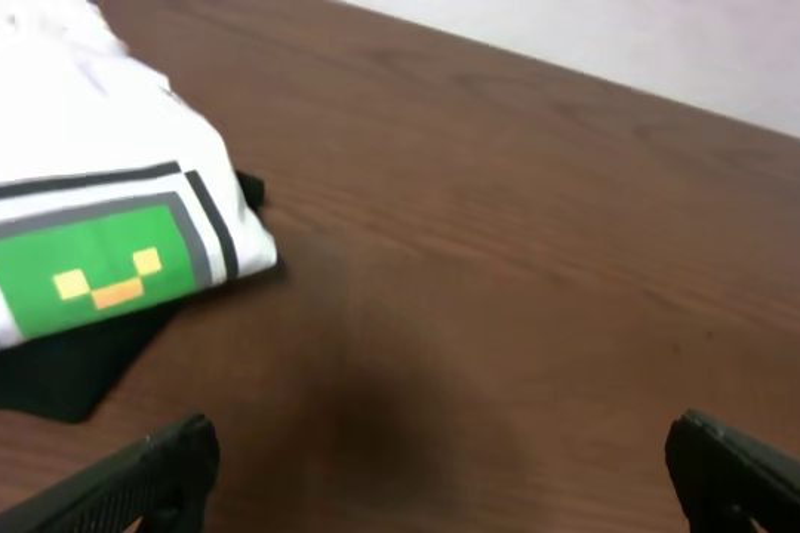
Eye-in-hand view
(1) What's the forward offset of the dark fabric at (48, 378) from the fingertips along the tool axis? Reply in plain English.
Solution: The remaining forward travel before the fingers are even with the dark fabric at (48, 378) is 8.9 centimetres.
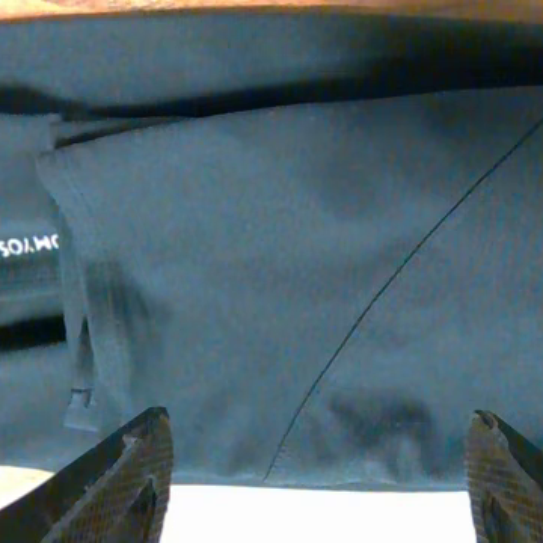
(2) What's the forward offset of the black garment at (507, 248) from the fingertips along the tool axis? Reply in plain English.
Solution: The remaining forward travel before the fingers are even with the black garment at (507, 248) is 9.6 centimetres.
